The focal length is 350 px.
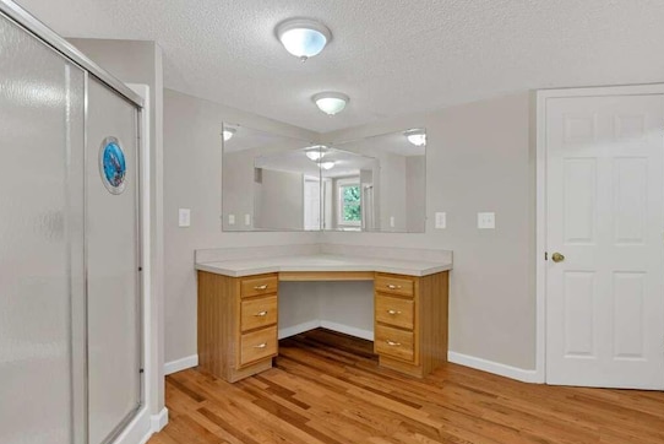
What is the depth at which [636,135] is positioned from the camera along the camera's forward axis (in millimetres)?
2507

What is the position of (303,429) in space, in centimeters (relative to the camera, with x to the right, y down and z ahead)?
(-16, 117, 194)

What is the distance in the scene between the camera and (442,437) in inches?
74.4

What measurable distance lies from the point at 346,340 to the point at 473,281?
1.40 m

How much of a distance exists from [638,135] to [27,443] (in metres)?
3.64

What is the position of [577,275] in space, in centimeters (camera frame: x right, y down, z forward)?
(179, 39, 260)

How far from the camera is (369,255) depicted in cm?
356

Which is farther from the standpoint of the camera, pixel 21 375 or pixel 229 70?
pixel 229 70

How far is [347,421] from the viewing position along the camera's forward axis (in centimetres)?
204

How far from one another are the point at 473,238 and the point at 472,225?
0.11 m

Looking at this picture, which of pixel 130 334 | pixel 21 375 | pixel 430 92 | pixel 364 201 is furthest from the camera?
pixel 364 201

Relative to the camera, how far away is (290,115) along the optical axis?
3328 mm

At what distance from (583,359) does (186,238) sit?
3.10 m

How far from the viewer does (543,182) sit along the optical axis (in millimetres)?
2644

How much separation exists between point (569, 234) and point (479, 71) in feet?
4.43

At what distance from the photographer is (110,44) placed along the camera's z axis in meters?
1.92

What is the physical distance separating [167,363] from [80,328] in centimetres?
139

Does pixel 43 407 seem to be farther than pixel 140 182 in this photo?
No

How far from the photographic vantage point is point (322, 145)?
388 centimetres

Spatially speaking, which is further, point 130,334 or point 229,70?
point 229,70

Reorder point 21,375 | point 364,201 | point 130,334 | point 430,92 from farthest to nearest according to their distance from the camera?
point 364,201 > point 430,92 > point 130,334 > point 21,375

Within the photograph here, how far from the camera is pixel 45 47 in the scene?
3.93 feet

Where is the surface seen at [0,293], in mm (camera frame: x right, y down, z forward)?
(-965, 209, 1003)
